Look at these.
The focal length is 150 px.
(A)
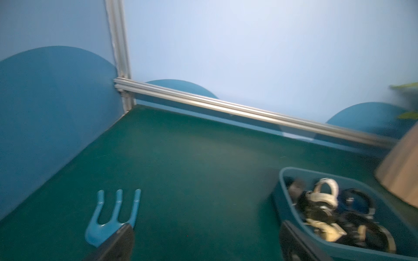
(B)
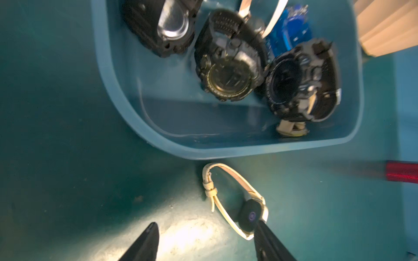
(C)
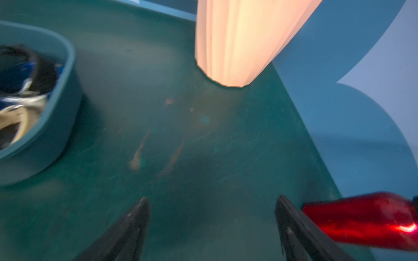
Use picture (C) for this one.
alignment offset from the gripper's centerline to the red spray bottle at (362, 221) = right by 16.9 cm, down by 7.2 cm
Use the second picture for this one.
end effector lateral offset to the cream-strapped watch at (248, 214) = right by 4.4 cm
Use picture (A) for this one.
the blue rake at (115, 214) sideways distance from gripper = left by 16.0 cm
